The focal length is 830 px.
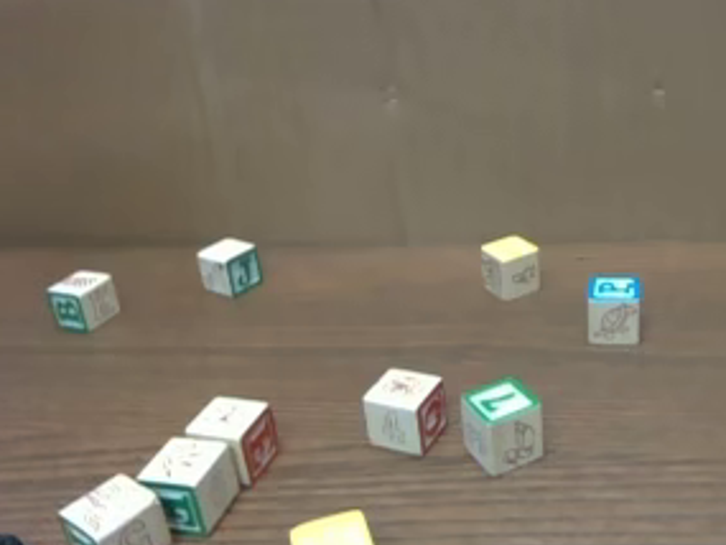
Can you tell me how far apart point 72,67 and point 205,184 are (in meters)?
0.133

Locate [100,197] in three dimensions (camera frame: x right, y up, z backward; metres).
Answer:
(-0.214, 0.062, -0.722)

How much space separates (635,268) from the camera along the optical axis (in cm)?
56.0

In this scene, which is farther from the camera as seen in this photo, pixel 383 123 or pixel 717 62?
pixel 383 123

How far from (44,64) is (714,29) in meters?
0.505

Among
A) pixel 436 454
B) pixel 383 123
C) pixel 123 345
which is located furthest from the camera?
pixel 383 123

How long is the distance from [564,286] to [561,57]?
158 mm

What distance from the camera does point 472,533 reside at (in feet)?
1.160

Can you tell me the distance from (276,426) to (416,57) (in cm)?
28.4

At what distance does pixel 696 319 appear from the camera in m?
0.487

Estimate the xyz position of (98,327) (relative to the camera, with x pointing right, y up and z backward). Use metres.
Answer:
(-0.178, -0.038, -0.593)

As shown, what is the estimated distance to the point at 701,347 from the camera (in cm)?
45.7

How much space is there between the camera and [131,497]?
14.49 inches

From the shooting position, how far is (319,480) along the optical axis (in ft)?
1.331

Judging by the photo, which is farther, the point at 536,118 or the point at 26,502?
the point at 536,118

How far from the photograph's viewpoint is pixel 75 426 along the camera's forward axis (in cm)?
48.1

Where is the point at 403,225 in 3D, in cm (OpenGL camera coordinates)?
(3.4, 3.7, -64.8)

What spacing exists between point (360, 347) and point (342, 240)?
0.562 feet

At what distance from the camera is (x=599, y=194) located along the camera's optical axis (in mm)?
592

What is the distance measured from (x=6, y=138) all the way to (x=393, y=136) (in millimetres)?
334

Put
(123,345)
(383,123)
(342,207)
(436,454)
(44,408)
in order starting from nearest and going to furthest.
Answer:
(436,454)
(44,408)
(123,345)
(383,123)
(342,207)

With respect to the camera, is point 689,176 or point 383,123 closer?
point 689,176

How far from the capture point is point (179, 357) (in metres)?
0.537
